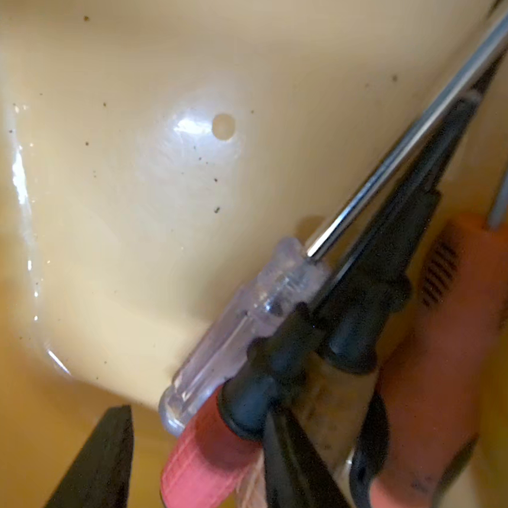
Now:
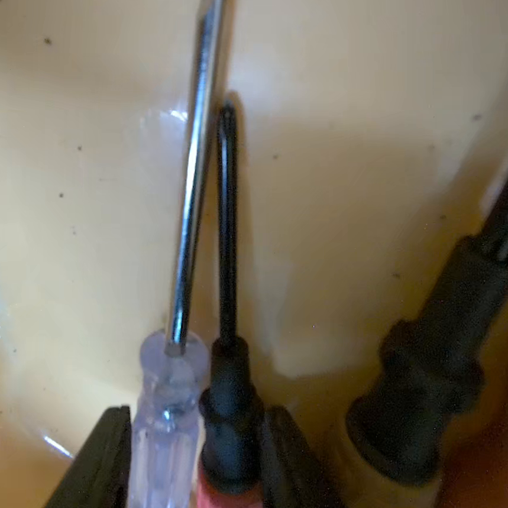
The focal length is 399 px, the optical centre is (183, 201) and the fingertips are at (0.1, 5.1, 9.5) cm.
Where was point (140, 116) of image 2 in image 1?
[158, 71]
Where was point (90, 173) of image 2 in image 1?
[111, 125]
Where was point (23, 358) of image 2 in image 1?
[44, 289]
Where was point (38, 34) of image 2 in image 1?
[79, 10]
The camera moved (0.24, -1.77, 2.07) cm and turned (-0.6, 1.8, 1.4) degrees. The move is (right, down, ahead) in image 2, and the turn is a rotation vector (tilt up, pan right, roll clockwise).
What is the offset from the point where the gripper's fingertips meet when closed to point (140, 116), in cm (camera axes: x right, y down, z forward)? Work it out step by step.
Match in image 1: (158, 71)
Lens distortion: small, but non-square pixels can throw off triangulation
Estimated depth ≈ 8.8 cm
Right of the camera ≈ -0.9 cm
Down from the camera ≈ -1.7 cm
Offset = (right, down, depth) − fingertips = (-0.9, -1.7, 8.8) − (0.1, 5.1, 9.5) = (-1.0, -6.8, -0.7) cm
Between the fingers? no
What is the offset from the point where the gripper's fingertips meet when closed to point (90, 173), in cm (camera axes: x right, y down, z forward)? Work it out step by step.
Match in image 1: (111, 125)
Lens distortion: small, but non-square pixels can throw off triangulation
Estimated depth ≈ 9.7 cm
Right of the camera = (x − centre x) × depth ÷ focal length = (90 − 183) × 9.7 ÷ 399 = -2.3 cm
Down from the camera = (y − centre y) × depth ÷ focal length = (173 − 201) × 9.7 ÷ 399 = -0.7 cm
Offset = (right, down, depth) − fingertips = (-2.3, -0.7, 9.7) − (0.1, 5.1, 9.5) = (-2.4, -5.8, 0.2) cm
Between the fingers? no
